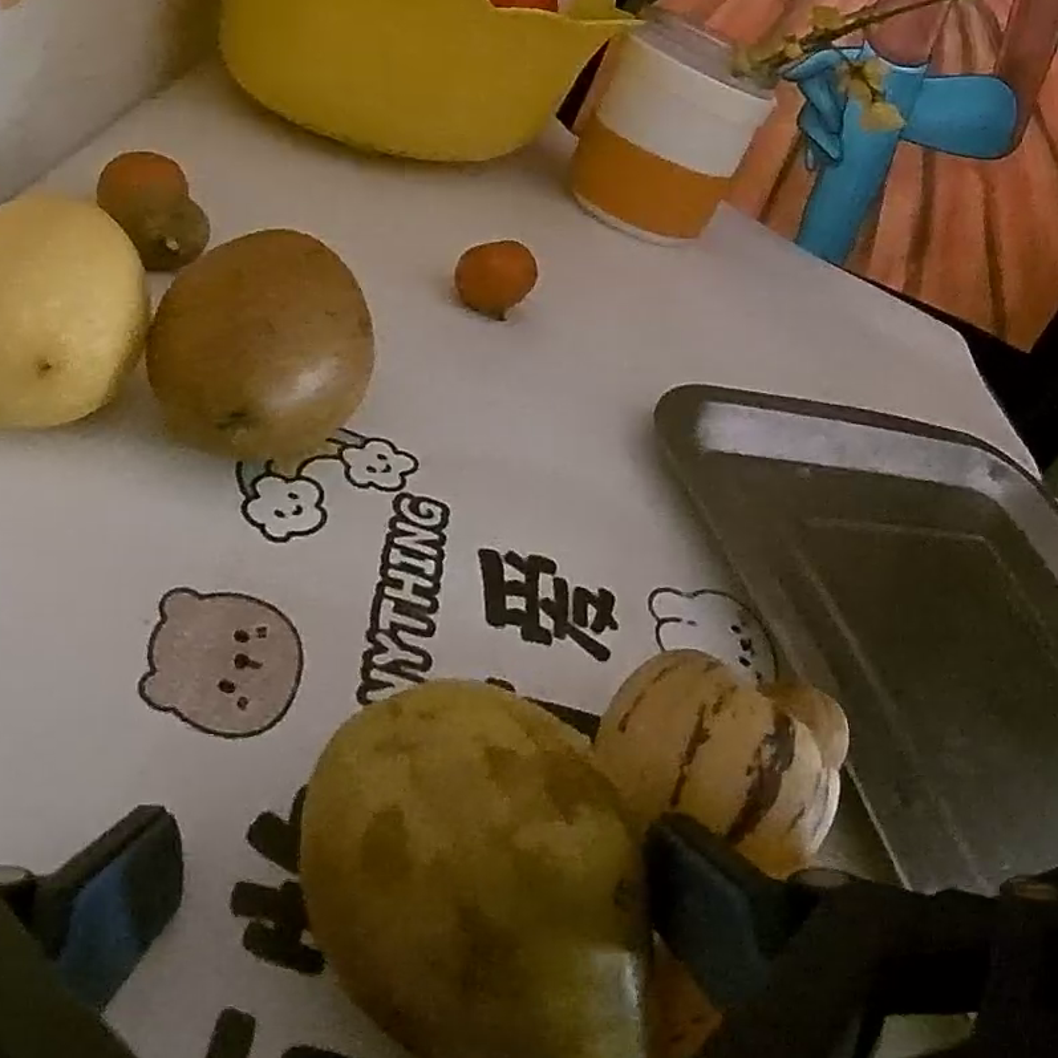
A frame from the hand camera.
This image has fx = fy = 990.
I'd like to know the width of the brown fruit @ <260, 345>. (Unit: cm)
5.3 cm

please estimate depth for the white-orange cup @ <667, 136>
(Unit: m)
0.420 m

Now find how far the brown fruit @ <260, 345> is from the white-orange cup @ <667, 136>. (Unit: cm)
30.3 cm

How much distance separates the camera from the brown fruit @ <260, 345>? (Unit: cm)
21.5 cm

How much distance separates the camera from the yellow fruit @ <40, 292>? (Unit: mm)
198 mm

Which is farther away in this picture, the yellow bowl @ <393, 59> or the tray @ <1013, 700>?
the yellow bowl

